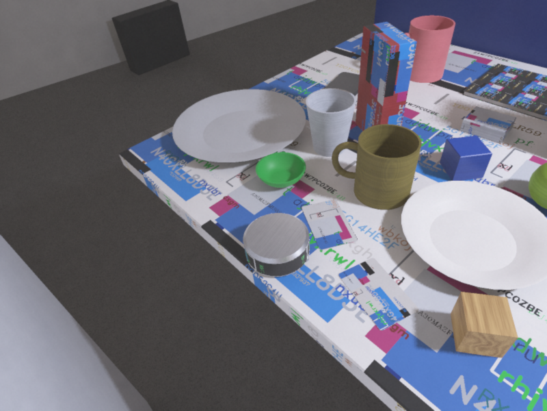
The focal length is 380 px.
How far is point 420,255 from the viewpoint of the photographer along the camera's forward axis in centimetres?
45.2

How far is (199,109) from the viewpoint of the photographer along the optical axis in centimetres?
76.0

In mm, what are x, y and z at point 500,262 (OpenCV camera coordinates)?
(278, 69, 460)

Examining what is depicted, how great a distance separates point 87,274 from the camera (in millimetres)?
1568

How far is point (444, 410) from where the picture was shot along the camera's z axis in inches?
13.89

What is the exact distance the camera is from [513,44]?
0.83m

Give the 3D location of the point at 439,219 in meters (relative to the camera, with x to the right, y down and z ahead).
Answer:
(0.227, 0.019, 0.517)

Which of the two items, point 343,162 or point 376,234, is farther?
point 343,162

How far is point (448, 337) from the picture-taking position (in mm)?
402

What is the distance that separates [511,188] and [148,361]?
3.927 ft

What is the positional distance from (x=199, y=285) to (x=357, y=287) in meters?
1.12

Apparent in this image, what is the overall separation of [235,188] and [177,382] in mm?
896

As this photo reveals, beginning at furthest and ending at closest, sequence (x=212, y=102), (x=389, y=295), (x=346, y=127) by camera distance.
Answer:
(x=212, y=102), (x=346, y=127), (x=389, y=295)

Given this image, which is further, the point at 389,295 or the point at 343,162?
the point at 343,162

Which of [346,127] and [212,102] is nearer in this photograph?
[346,127]

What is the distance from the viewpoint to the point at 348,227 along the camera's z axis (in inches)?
20.65

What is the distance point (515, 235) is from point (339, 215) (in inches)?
8.86

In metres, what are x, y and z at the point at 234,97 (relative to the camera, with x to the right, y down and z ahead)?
(-0.082, -0.224, 0.784)

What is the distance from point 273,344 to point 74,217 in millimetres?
1179

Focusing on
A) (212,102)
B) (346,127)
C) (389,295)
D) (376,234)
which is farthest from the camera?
(212,102)

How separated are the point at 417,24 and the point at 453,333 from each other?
2.140ft

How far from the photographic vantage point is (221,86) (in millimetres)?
2689

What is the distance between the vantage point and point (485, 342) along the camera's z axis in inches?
14.51
